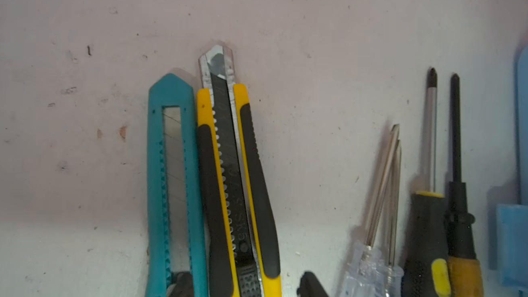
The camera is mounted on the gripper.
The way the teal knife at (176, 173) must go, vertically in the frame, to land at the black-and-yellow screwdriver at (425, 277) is down.
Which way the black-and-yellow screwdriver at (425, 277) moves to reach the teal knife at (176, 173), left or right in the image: left.
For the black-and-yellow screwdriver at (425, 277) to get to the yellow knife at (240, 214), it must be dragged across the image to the left.
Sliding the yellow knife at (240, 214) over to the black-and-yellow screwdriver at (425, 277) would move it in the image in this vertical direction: down.
